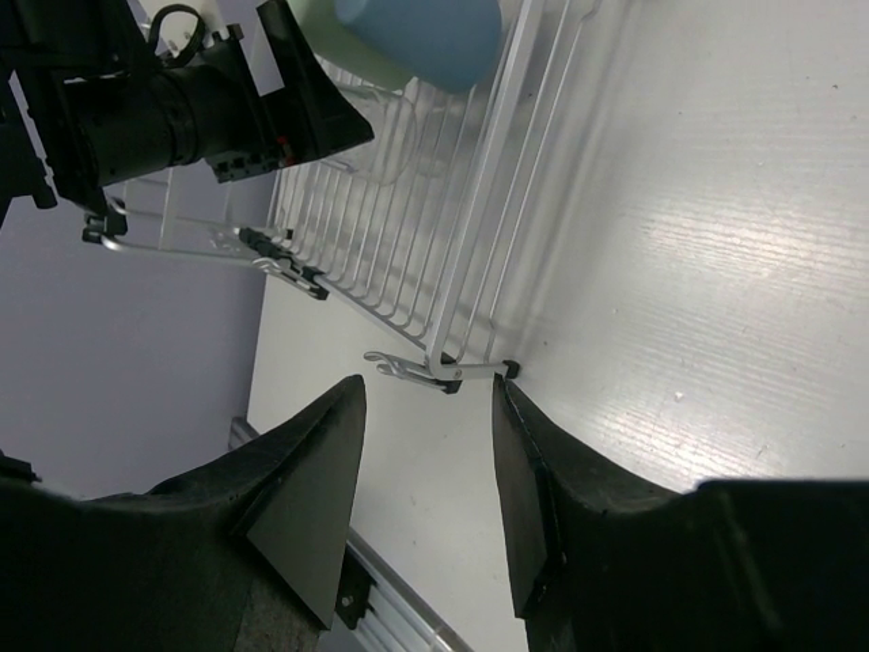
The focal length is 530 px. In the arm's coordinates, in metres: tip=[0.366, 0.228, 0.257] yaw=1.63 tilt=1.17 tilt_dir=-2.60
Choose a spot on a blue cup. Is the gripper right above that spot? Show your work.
Blue cup: at (444, 41)
Going straight down, the gripper lands at: (742, 376)
Offset right in the image ≈ -0.151 m
Offset up in the image ≈ 0.232 m
Image right, in the arm's axes = (cos(yaw), sin(yaw)) = (cos(1.63), sin(1.63)) = (-0.059, 0.998)
Image up, in the arm's axes = (-sin(yaw), cos(yaw)) = (-0.998, -0.059)
Move = offset right * image right + offset up * image up = -0.151 * (-0.059, 0.998) + 0.232 * (-0.998, -0.059) = (-0.223, -0.164) m
Goal = tip + move = (0.366, 0.228) + (-0.223, -0.164) = (0.143, 0.064) m
Distance to move = sqrt((-0.223)^2 + (-0.164)^2) = 0.277 m
Lined up (within 0.02 m)? 0.277 >= 0.02, so no
